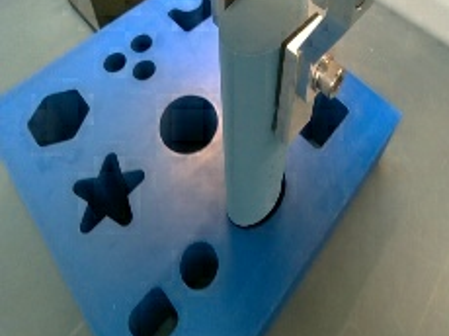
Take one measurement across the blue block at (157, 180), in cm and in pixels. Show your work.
Physical span ~ 23.7 cm
Opposite edges: (18, 86), (299, 278)
Apparent span = sqrt((299 - 18)**2 + (278 - 86)**2) = 340 px
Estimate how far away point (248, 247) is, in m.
0.185
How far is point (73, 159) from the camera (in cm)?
20.9
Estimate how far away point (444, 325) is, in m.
0.215
